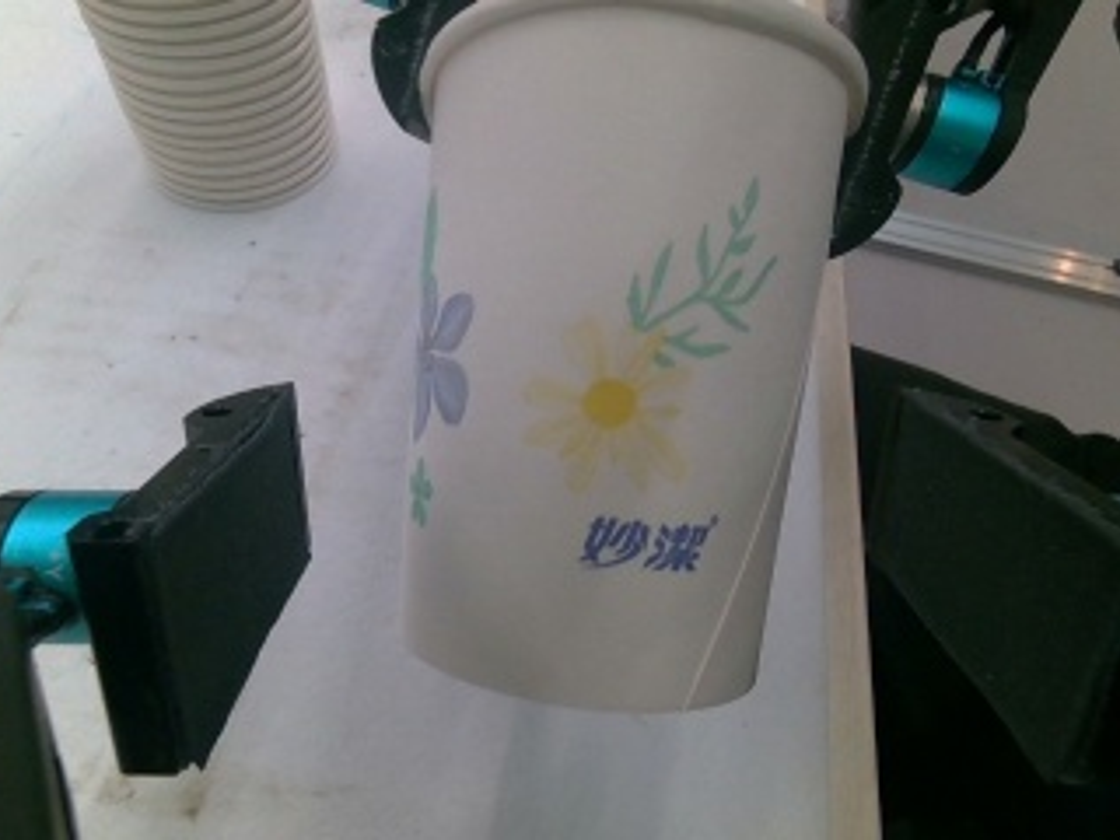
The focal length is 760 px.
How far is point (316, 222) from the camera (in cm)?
27.8
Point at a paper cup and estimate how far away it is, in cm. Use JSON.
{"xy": [642, 120], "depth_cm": 8.3}
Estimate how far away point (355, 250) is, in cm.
27.1
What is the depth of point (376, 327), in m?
0.250
